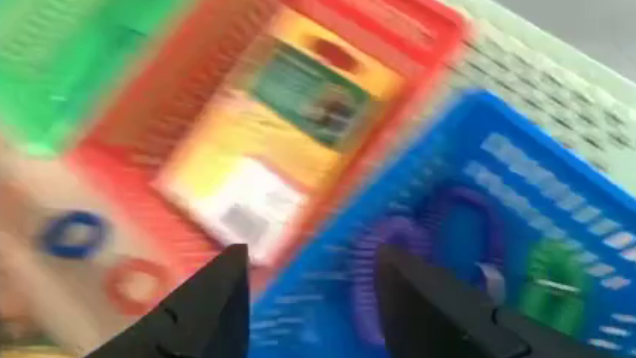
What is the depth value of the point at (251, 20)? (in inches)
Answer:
9.6 inches or so.
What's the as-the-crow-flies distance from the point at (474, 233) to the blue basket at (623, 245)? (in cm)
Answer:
The distance is about 5.6 centimetres.
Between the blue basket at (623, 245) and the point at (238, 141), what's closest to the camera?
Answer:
The blue basket at (623, 245) is nearer the lens.
